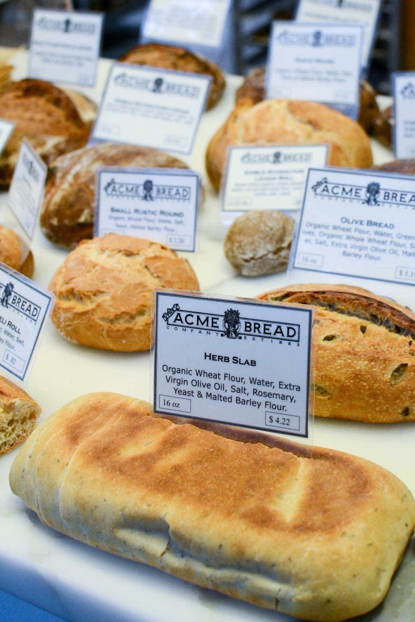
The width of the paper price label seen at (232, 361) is 10.4 cm.
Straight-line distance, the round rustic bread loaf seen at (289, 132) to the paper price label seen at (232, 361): 43.3 cm.
